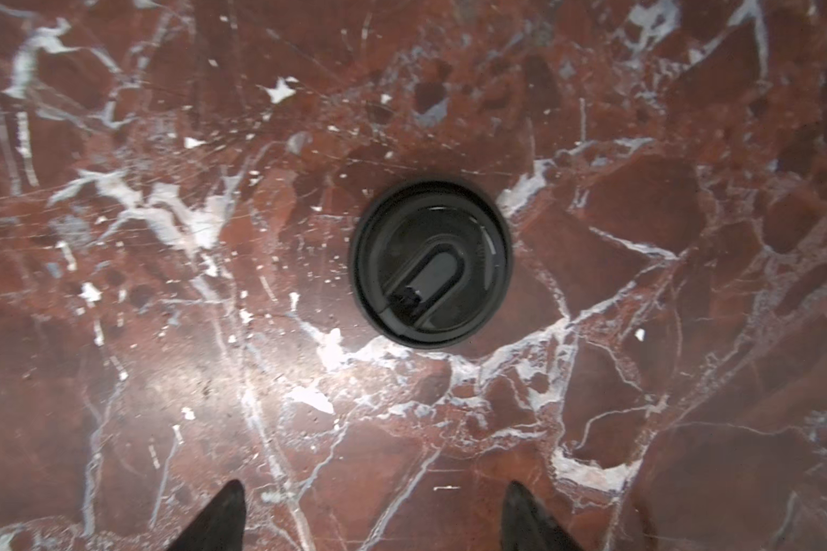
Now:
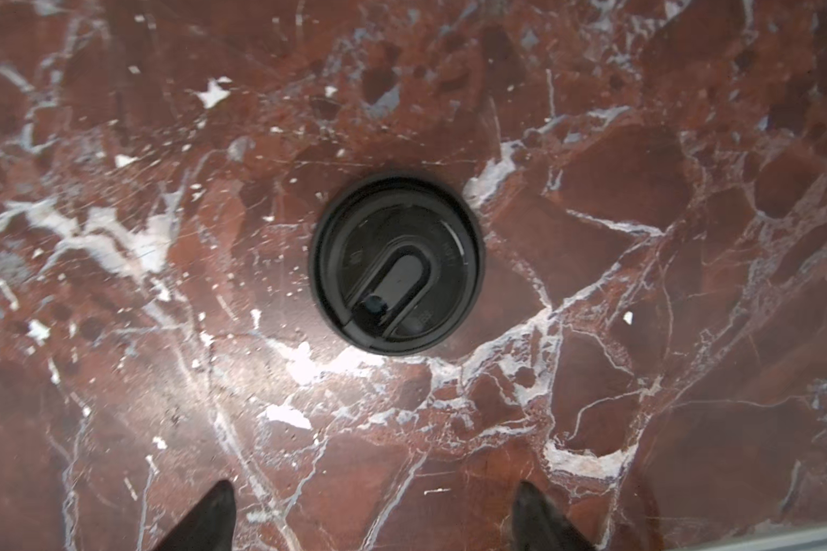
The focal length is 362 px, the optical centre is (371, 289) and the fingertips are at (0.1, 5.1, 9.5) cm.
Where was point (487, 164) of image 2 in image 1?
[520, 178]
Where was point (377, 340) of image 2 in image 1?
[409, 329]
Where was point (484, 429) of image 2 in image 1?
[497, 430]
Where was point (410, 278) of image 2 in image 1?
[444, 275]
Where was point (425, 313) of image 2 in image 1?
[454, 309]
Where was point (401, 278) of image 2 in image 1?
[436, 274]
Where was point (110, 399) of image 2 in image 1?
[147, 365]
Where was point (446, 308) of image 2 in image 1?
[475, 306]
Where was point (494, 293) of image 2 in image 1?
[517, 299]
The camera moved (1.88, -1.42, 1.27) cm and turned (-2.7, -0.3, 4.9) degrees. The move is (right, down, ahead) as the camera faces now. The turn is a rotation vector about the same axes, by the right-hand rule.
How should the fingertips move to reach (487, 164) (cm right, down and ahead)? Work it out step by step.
In image 1: (520, 178)
Lens distortion: small
Corrected for the turn = (520, 178) rotated by (2.7, 0.3, -4.9) degrees = (514, 146)
Shift in x = 514 - 487 = 27 px
Pixels from centre = 514 - 371 = 143 px
Depth = (focal length · move right - pixels from centre · move ahead) / shift = (362 · 1.88 - 143 · 1.27) / 27 = (680.56 - 181.61) / 27 = 498.95 / 27 = 18.5 cm
Right of the camera ≈ 5.9 cm
Down from the camera ≈ -6.0 cm
Offset = (right, down, depth) - fingertips = (5.9, -6.0, 18.5) - (0.1, 5.1, 9.5) = (5.8, -11.1, 9.0) cm
Between the fingers? no
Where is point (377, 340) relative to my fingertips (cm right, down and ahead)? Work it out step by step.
In image 1: (409, 329)
Lens distortion: small
Corrected for the turn = (409, 329) rotated by (2.7, 0.3, -4.9) degrees = (413, 308)
Shift in x = 413 - 377 = 36 px
Pixels from centre = 413 - 371 = 42 px
Depth = (focal length · move right - pixels from centre · move ahead) / shift = (362 · 1.88 - 42 · 1.27) / 36 = (680.56 - 53.34) / 36 = 627.22 / 36 = 17.4 cm
Right of the camera ≈ 0.3 cm
Down from the camera ≈ 2.3 cm
Offset = (right, down, depth) - fingertips = (0.3, 2.3, 17.4) - (0.1, 5.1, 9.5) = (0.2, -2.8, 7.9) cm
Between the fingers? no
